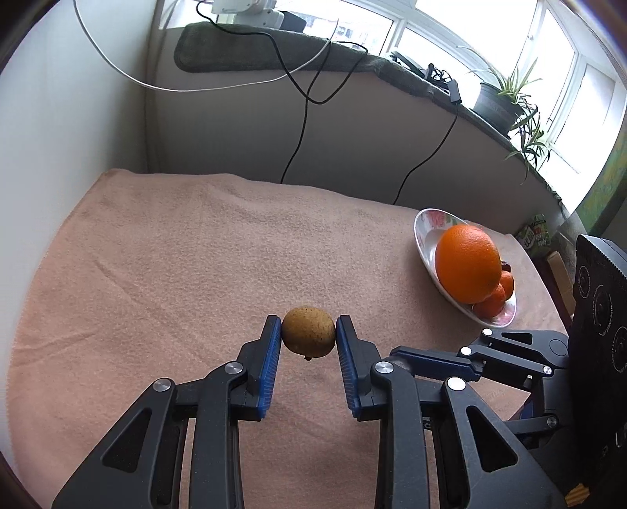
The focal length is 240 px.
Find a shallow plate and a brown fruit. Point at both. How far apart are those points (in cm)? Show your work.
Shallow plate: at (432, 223), depth ≈ 28.1 cm
Brown fruit: at (308, 329), depth ≈ 11.0 cm
Difference in the image plane ≈ 17.8 cm
Depth difference = 28.1 - 11.0 = 17.1 cm
Distance = √(difference in the image plane² + depth difference²) = √(17.8² + 17.1²) = 24.7 cm
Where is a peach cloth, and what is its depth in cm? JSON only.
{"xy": [162, 273], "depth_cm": 16.3}
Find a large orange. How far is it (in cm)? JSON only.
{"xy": [466, 255], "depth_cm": 16.6}
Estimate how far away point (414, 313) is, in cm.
20.7
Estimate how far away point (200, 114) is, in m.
0.306
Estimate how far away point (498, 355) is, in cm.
10.4
